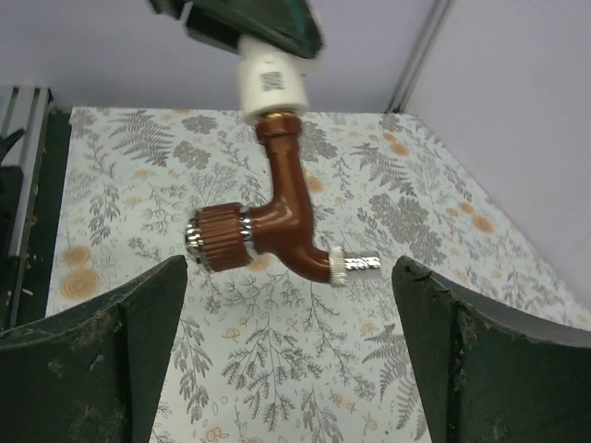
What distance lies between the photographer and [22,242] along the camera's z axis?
41.9 cm

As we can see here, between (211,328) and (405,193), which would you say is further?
(405,193)

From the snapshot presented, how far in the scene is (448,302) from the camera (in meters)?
0.098

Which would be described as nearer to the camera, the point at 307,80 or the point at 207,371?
the point at 207,371

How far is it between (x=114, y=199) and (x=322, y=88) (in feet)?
1.668

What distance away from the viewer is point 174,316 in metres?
0.136

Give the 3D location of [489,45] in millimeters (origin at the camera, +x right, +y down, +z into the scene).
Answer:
(355, -321, 648)

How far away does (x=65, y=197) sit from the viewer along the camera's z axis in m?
0.471

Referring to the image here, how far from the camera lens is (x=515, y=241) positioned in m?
0.606

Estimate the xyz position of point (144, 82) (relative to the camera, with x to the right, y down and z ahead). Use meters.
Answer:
(-0.277, -0.260, 0.666)

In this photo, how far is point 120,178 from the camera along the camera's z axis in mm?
515

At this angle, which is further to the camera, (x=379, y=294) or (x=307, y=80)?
(x=307, y=80)

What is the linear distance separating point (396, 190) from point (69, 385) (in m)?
0.610

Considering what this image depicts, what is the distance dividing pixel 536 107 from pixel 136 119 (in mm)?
666

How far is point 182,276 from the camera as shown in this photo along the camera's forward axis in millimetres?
146

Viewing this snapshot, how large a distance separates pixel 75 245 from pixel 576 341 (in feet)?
1.573

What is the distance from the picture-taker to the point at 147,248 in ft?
1.463

